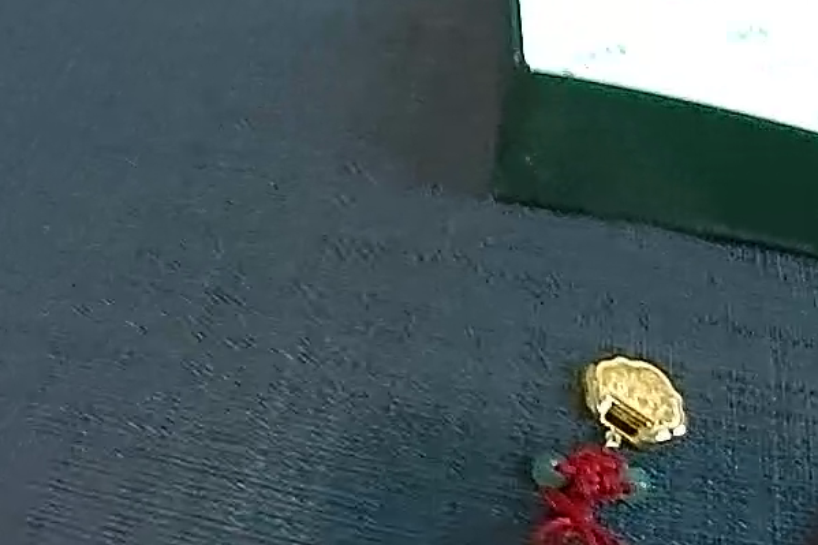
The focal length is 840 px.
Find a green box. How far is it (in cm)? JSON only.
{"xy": [579, 145], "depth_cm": 15.9}
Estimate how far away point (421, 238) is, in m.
0.17
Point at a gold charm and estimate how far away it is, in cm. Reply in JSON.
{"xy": [632, 398], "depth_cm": 14.5}
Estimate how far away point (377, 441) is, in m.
0.14
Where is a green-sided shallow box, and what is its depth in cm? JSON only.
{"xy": [761, 41], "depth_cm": 22.2}
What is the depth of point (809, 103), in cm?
20.6
